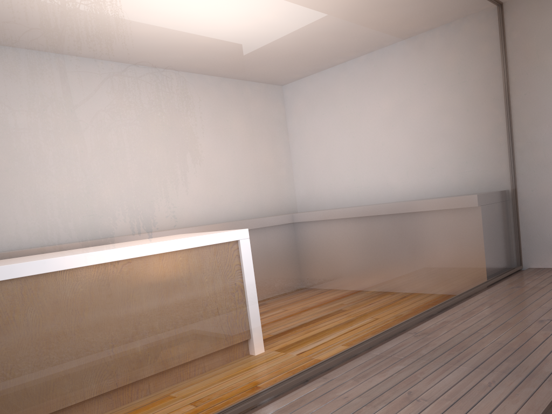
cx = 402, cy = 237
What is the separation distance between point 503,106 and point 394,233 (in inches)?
78.0

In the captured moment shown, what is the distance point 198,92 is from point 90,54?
38cm

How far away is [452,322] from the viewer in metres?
2.87

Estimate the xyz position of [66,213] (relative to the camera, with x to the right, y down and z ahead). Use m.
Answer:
(-1.09, -0.08, 1.46)

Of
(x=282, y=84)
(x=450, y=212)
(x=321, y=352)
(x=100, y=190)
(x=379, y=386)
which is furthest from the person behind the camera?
(x=450, y=212)

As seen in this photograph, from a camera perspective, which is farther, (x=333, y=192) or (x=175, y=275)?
(x=333, y=192)

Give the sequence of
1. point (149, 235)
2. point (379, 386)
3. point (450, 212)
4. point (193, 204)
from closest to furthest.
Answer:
point (149, 235), point (193, 204), point (379, 386), point (450, 212)

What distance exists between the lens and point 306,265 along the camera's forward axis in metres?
2.25

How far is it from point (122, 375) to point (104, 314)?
0.23 meters

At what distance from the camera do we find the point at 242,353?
1.96 metres

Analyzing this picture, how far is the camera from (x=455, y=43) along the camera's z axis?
11.4 ft

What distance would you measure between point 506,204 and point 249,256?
106 inches

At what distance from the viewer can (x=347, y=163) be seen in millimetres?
2498

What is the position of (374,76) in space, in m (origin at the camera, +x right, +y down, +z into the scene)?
(-0.19, -0.96, 2.70)

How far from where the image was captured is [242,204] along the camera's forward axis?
6.47 ft

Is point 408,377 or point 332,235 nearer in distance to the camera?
point 408,377

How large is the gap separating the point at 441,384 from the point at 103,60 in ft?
5.88

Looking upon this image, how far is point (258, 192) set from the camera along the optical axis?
2.04m

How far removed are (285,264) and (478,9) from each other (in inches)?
112

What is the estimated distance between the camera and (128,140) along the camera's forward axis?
1.62 metres

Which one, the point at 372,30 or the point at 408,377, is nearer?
the point at 408,377

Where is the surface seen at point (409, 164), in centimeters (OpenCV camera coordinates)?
(3, -48, 296)

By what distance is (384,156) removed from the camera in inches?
108
